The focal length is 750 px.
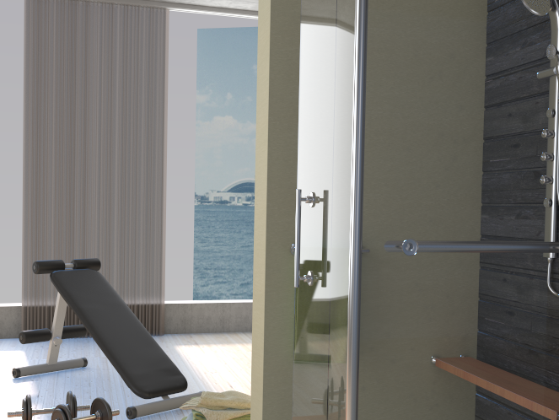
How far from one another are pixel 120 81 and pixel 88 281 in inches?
85.0

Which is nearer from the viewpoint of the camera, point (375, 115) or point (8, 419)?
point (375, 115)

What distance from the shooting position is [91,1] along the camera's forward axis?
242 inches

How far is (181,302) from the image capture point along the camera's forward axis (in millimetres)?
6499

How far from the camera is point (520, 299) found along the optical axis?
6.73 ft

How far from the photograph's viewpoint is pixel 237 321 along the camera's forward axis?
6550 mm

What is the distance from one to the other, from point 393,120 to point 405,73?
0.13m

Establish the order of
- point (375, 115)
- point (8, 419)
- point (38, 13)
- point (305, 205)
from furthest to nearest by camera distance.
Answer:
1. point (38, 13)
2. point (8, 419)
3. point (305, 205)
4. point (375, 115)

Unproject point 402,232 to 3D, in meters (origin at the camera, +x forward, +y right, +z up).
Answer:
(1.96, 0.32, -0.06)

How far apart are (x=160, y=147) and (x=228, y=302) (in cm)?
146

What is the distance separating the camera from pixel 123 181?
20.4 feet

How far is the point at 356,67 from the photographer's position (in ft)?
6.33

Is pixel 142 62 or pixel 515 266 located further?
pixel 142 62

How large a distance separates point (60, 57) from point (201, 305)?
91.8 inches

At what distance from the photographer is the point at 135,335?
4.35 m

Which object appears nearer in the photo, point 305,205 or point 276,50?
point 305,205

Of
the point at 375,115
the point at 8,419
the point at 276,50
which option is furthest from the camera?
the point at 8,419

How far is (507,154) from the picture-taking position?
6.68 feet

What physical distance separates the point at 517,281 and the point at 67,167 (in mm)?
4727

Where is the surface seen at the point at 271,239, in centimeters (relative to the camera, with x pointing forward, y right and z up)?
(274, -3, -11)

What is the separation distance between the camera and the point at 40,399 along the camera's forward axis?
4.23m

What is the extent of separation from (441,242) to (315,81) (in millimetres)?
639

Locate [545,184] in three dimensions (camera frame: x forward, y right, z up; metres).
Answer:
(2.06, 0.74, 0.07)
